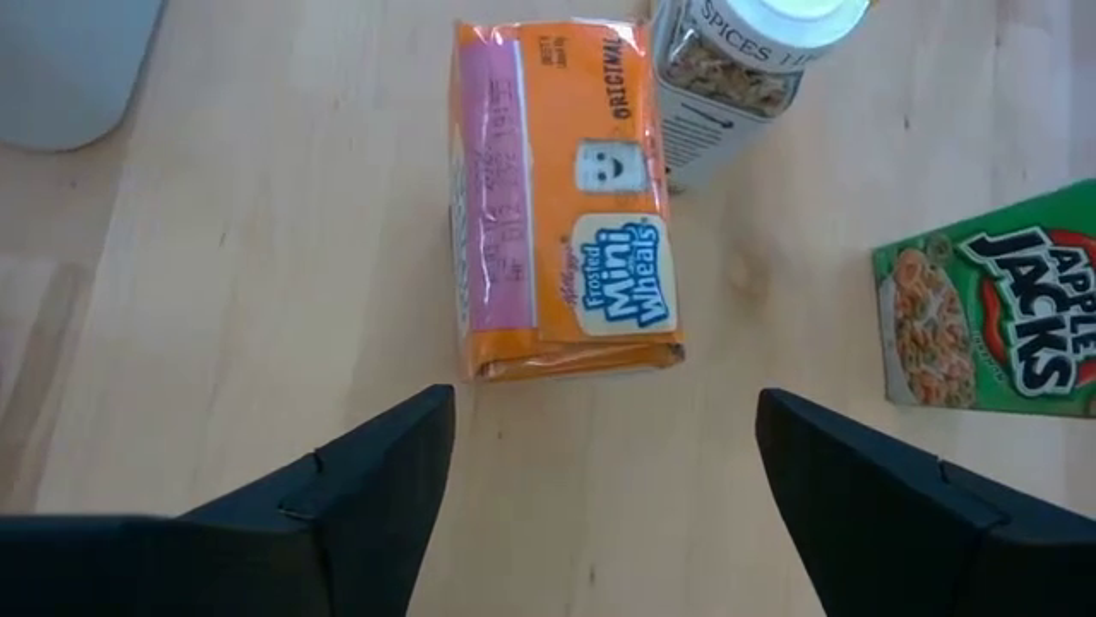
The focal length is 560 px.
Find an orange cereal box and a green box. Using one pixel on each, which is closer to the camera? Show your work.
Orange cereal box: pixel (557, 168), depth: about 10.0 cm
Green box: pixel (983, 281), depth: about 20.2 cm
Comparison: 10.0 < 20.2
Answer: orange cereal box
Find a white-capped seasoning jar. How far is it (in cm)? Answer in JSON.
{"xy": [740, 45], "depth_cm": 14.0}
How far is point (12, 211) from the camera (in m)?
0.19
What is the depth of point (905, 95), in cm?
27.1
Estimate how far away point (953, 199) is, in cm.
26.9
